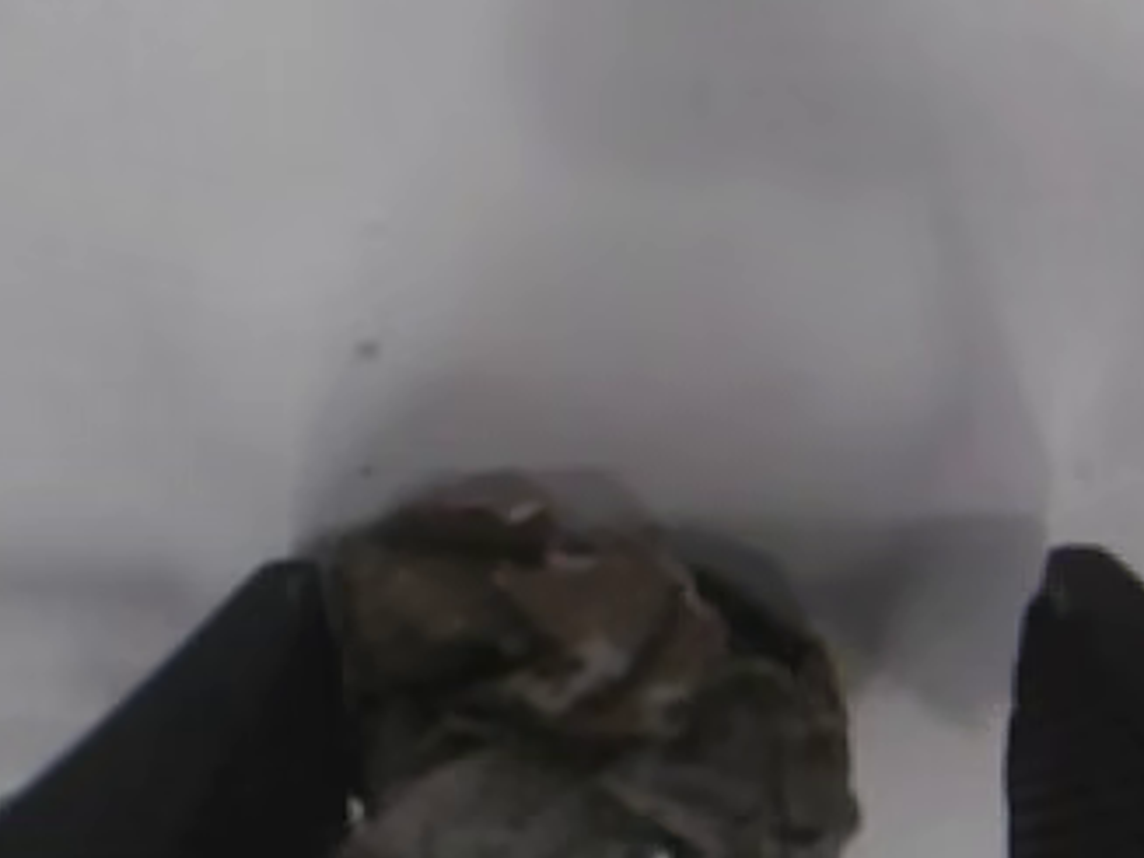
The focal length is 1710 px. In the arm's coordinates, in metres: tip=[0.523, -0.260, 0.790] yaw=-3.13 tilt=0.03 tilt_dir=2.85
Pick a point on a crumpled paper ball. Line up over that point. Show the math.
Crumpled paper ball: at (575, 786)
Where the gripper would land: (668, 607)
Gap right in the image ≈ -0.007 m
Gap up in the image ≈ -0.002 m
Image right, in the arm's axes = (cos(yaw), sin(yaw)) = (cos(-3.13), sin(-3.13)) = (-1.000, -0.012)
Image up, in the arm's axes = (-sin(yaw), cos(yaw)) = (0.012, -1.000)
Move = gap right × image right + gap up × image up = -0.007 × (-1.000, -0.012) + (-0.002) × (0.012, -1.000) = (0.007, 0.002) m
Goal = tip + move = (0.523, -0.260) + (0.007, 0.002) = (0.530, -0.258) m
Distance to move = √(0.007² + 0.002²) = 0.007 m
Already lined up (within 0.02 m)? 0.007 < 0.02, so yes
